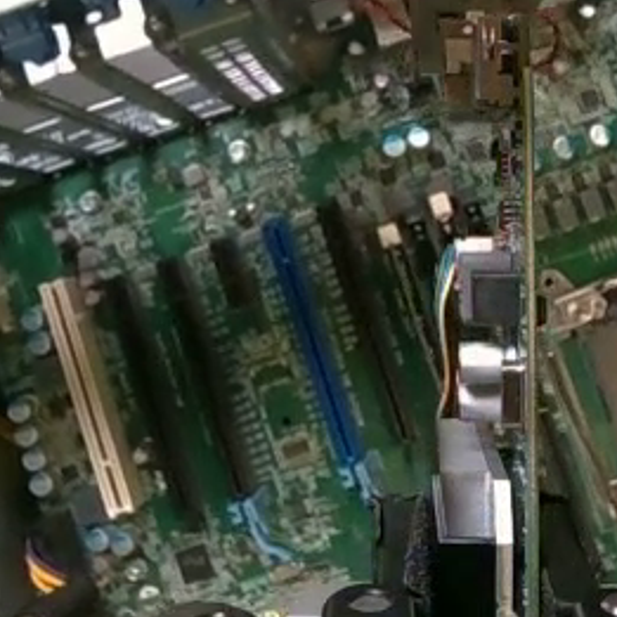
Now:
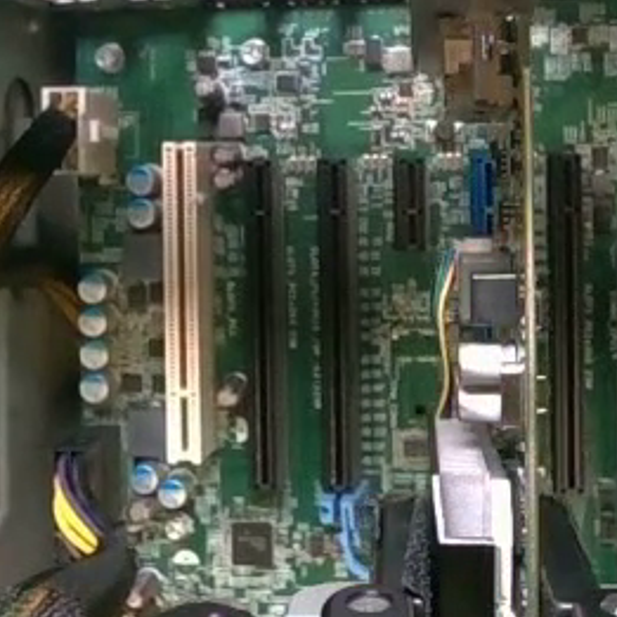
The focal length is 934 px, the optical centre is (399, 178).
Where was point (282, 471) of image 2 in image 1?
[200, 500]
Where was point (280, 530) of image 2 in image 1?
[212, 546]
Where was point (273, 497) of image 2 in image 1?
[199, 523]
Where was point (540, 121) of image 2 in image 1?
[307, 186]
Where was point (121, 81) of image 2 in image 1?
out of view
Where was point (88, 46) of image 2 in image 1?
out of view
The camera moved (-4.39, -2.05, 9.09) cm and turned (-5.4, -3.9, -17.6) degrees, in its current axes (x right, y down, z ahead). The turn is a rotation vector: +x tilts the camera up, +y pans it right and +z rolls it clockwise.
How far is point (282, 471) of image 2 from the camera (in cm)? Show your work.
In image 1: (200, 500)
Lens distortion: small
With the camera's turn undone = (200, 500) rotated by (5.4, 3.9, 17.6) degrees = (198, 340)
Parallax in y = 340 - 471 = -131 px
Pixels from centre = 340 - 178 = 162 px
Depth = (focal length × move down - pixels from centre × move ahead) / parallax = (934 × (-2.05) - 162 × 9.09) / (-131) = (-1914.7 - 1472.58) / (-131) = -3387.28 / (-131) = 25.9 cm
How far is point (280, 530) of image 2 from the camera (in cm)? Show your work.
In image 1: (212, 546)
Lens distortion: small
With the camera's turn undone = (212, 546) rotated by (5.4, 3.9, 17.6) degrees = (196, 384)
Parallax in y = 384 - 530 = -146 px
Pixels from centre = 384 - 178 = 206 px
Depth = (focal length × move down - pixels from centre × move ahead) / parallax = (934 × (-2.05) - 206 × 9.09) / (-146) = (-1914.7 - 1872.54) / (-146) = -3787.24 / (-146) = 25.9 cm
